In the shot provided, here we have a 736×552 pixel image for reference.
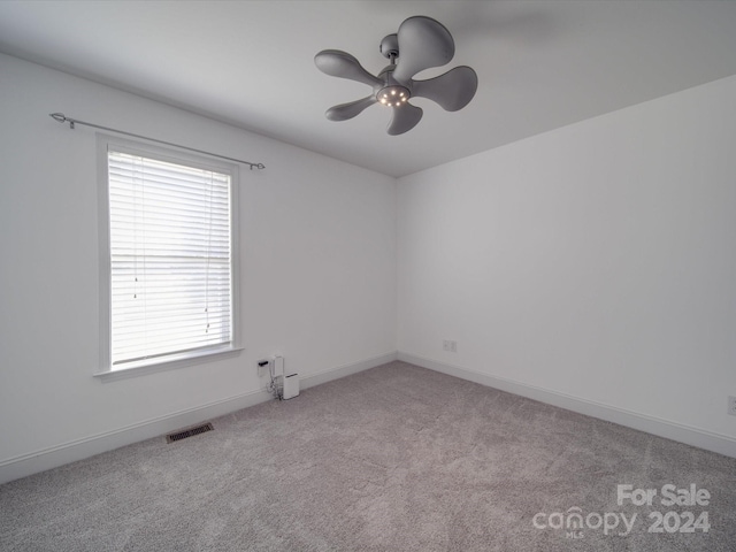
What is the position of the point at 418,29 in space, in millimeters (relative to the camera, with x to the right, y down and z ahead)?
(207, -1023, 1229)

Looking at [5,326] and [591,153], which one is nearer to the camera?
[5,326]

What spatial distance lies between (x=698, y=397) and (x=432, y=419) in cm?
191

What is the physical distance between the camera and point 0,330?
1793 millimetres

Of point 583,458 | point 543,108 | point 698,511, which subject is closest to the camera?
point 698,511

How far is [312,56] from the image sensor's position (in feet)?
5.98

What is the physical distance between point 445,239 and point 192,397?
3.10 meters

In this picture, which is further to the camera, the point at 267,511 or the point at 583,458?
the point at 583,458

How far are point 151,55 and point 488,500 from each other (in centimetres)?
328

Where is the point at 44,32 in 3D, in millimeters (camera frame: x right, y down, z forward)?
(-1782, -1339, 1631)

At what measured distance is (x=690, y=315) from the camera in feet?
7.12

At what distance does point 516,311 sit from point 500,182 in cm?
138

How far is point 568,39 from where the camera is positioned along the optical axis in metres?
1.67

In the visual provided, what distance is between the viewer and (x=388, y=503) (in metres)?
1.65

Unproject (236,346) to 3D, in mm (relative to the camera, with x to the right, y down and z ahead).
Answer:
(-1225, 658, 2756)

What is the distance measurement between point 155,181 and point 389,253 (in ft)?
9.01

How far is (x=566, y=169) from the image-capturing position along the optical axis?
273cm

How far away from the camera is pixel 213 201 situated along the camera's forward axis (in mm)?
2635

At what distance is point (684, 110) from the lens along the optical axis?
2162 mm

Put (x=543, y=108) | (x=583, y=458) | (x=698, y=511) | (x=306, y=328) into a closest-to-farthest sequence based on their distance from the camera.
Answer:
(x=698, y=511), (x=583, y=458), (x=543, y=108), (x=306, y=328)

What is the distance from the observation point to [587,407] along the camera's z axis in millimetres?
2617

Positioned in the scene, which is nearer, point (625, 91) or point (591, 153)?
point (625, 91)

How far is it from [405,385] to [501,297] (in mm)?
1443
